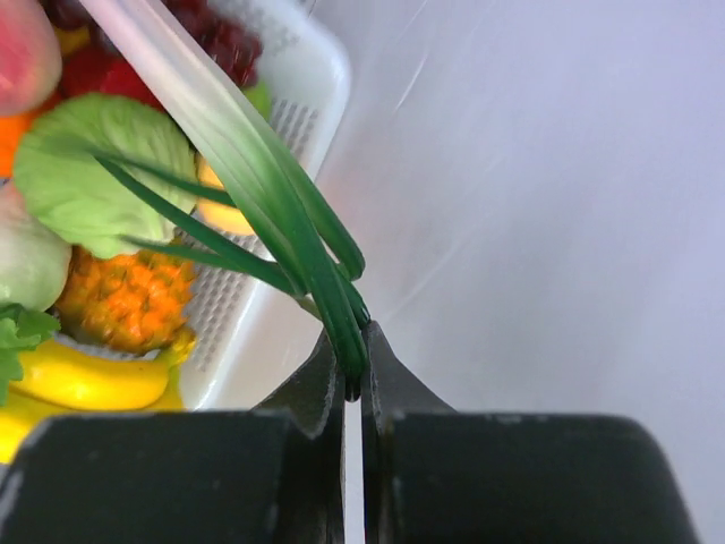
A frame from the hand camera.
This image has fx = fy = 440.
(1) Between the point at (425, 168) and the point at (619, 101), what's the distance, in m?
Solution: 0.110 meters
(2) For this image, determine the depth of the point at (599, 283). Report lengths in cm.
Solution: 18.9 centimeters
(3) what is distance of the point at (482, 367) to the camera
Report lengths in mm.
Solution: 217 millimeters
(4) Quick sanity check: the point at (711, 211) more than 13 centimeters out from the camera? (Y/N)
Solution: Y
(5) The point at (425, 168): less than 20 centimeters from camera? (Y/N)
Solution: N
